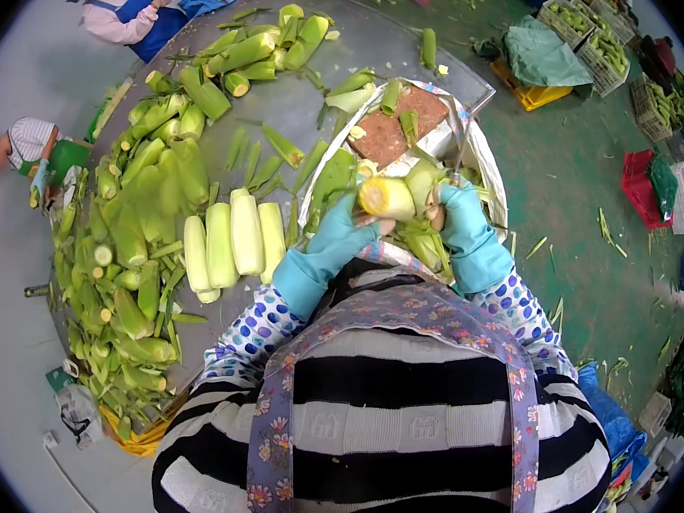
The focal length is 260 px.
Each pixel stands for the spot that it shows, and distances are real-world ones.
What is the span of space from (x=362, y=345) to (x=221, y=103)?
2.417ft

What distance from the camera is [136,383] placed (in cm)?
71.7

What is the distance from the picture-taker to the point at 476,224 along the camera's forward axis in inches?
12.44

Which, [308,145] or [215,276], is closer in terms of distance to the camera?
[215,276]

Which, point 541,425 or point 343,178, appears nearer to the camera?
point 541,425

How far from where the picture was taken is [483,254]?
0.317 m

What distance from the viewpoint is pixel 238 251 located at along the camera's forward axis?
498 mm

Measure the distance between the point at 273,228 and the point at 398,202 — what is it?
320 mm

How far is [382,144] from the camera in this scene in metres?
0.530

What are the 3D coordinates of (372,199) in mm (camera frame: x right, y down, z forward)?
(38, -72, 326)

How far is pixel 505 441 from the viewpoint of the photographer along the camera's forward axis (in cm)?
12.3

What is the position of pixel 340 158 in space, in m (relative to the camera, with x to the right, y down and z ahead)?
(-0.002, -0.204, 0.523)

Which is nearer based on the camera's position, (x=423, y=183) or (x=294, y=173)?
(x=423, y=183)

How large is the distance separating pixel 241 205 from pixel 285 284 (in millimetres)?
245

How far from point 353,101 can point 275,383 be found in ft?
1.929

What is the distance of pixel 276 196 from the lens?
615mm

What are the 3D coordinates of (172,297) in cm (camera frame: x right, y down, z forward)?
(-51.8, 12.5, 68.1)

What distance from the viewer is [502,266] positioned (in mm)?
310

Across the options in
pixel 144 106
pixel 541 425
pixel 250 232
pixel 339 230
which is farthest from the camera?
pixel 144 106

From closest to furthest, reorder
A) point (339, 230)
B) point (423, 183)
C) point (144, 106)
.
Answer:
1. point (423, 183)
2. point (339, 230)
3. point (144, 106)

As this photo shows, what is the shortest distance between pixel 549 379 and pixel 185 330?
0.877 metres

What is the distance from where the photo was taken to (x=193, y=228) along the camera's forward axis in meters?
0.557

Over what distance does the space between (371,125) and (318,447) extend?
1.893 feet
